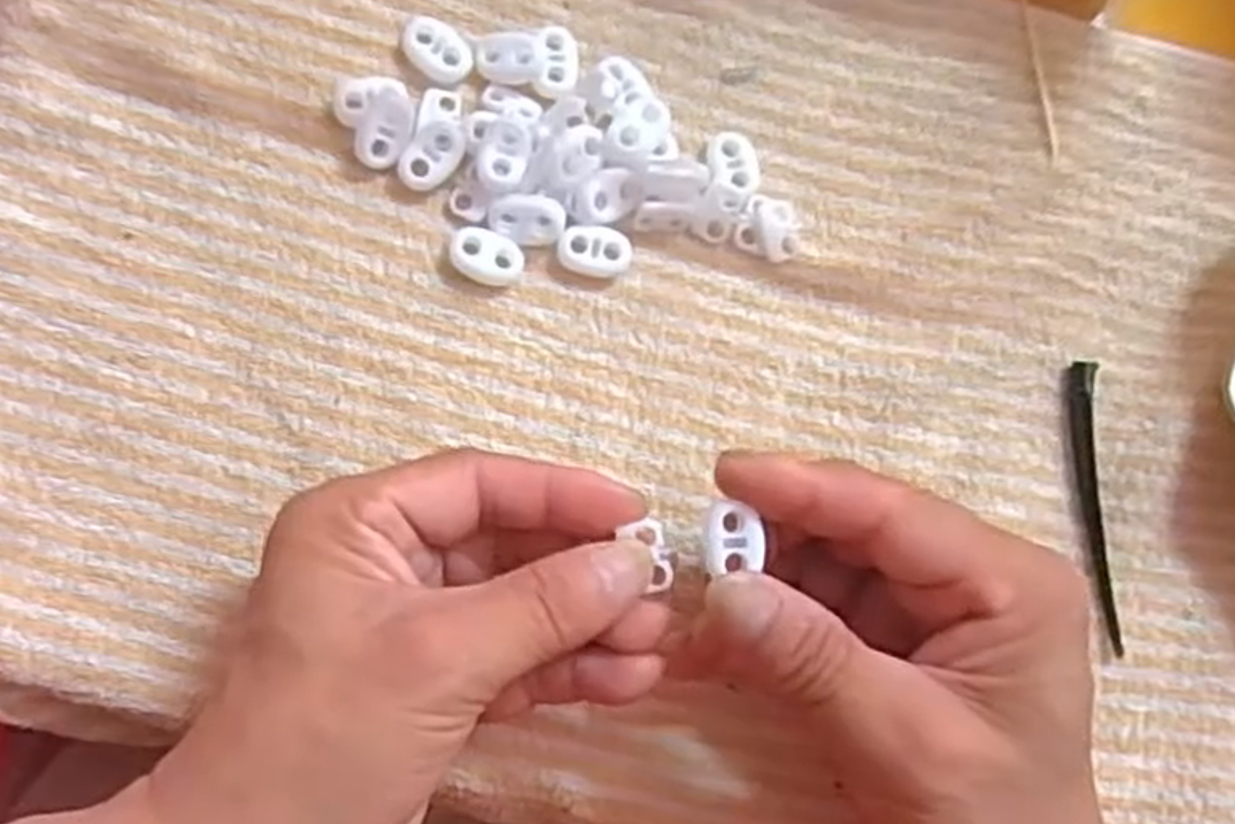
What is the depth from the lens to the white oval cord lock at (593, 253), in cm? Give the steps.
Edge pixels: (555, 253), (632, 253)
True size across the line of sight ~ 2.3 cm
Apparent size = 632 - 555 = 77 px
Focal length ~ 1120 px
Depth = focal length * true size / apparent size = 1120 * 2.3 / 77 = 33.5 cm
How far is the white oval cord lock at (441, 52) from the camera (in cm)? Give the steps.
Edge pixels: (401, 52), (474, 52)
True size across the line of sight ~ 2.2 cm
Apparent size = 474 - 401 = 73 px
Depth = focal length * true size / apparent size = 1120 * 2.2 / 73 = 33.8 cm
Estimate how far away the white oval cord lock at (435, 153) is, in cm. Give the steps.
Edge pixels: (432, 127), (431, 193)
True size across the line of sight ~ 2.0 cm
Apparent size = sqrt((432 - 431)**2 + (193 - 127)**2) = 66 px
Depth = focal length * true size / apparent size = 1120 * 2.0 / 66 = 33.9 cm
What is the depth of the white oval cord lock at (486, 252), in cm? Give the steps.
Edge pixels: (446, 257), (525, 257)
True size across the line of sight ~ 2.4 cm
Apparent size = 525 - 446 = 79 px
Depth = focal length * true size / apparent size = 1120 * 2.4 / 79 = 34.0 cm
